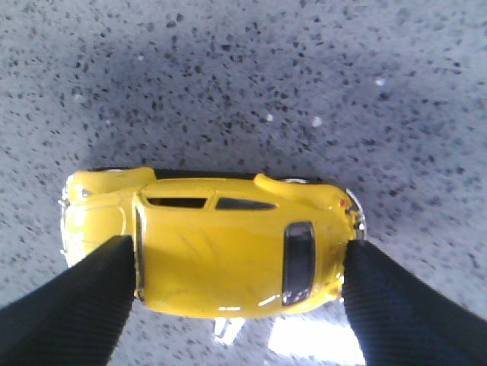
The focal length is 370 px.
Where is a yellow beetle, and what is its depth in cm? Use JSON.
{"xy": [251, 245], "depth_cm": 10.7}
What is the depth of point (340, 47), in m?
0.139
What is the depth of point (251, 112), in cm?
14.7
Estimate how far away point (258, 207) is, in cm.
11.6
